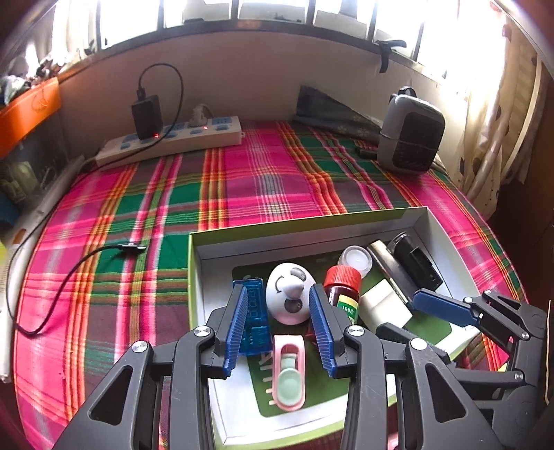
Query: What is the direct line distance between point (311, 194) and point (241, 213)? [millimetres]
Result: 86
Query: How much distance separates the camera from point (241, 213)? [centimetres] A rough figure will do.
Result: 22
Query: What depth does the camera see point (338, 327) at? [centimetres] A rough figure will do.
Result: 8
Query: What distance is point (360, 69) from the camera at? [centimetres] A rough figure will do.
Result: 32
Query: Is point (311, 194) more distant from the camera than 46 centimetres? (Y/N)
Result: N
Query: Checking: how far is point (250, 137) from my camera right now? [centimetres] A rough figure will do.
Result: 34
